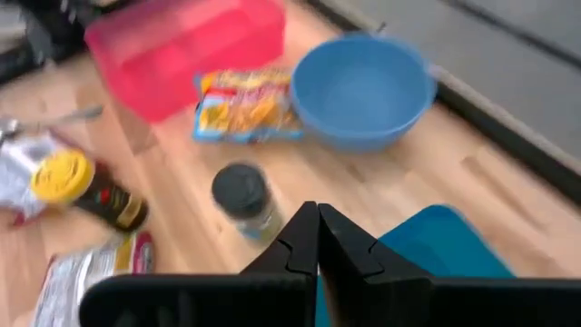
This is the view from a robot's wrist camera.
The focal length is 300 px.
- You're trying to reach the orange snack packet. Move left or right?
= left
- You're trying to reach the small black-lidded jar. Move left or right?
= left
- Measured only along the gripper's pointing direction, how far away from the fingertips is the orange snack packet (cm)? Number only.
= 26
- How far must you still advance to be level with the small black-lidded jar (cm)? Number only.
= 11
